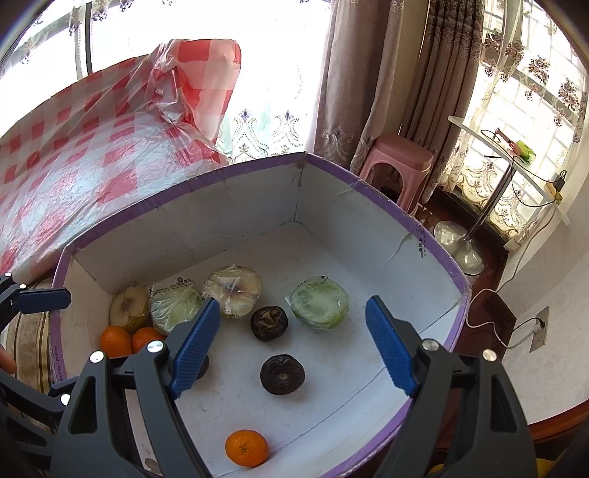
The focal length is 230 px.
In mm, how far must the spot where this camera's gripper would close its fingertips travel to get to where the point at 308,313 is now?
88

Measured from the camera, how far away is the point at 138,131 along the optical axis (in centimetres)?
30.9

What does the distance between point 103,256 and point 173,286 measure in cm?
8.7

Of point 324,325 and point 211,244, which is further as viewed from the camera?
point 211,244

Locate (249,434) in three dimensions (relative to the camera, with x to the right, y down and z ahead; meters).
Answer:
(-0.037, 0.163, 0.137)

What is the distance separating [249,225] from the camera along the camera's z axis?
29.6 cm

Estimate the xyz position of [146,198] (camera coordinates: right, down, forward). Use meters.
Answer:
(-0.142, -0.042, 0.184)

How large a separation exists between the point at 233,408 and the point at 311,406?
0.075m

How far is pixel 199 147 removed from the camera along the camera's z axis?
24.9 centimetres

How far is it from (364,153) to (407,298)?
90.8cm

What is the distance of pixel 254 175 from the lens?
0.805 ft

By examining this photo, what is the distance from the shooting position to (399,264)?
0.731 feet

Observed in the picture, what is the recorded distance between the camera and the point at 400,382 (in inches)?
2.61

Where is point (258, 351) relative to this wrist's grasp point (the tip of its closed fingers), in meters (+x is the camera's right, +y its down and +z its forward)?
(-0.037, 0.076, 0.083)

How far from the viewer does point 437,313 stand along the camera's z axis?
7.30 inches

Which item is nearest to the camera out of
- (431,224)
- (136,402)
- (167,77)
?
(136,402)

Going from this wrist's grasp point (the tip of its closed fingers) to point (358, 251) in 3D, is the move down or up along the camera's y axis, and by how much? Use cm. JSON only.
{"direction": "up", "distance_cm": 2.5}

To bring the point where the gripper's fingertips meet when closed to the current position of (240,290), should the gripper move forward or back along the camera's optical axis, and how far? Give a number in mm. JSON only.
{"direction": "forward", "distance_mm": 99}

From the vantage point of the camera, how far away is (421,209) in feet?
4.500

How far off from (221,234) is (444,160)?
52.79 inches

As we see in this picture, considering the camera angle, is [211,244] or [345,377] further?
[211,244]

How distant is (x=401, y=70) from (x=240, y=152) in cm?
92.8

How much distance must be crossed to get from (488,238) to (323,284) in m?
1.549

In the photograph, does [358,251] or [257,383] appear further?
[358,251]

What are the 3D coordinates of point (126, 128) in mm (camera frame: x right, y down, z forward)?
(-343, -232, 326)

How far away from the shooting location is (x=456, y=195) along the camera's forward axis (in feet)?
4.184

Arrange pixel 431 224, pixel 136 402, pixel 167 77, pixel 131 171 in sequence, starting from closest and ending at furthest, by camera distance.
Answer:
pixel 136 402 < pixel 131 171 < pixel 167 77 < pixel 431 224
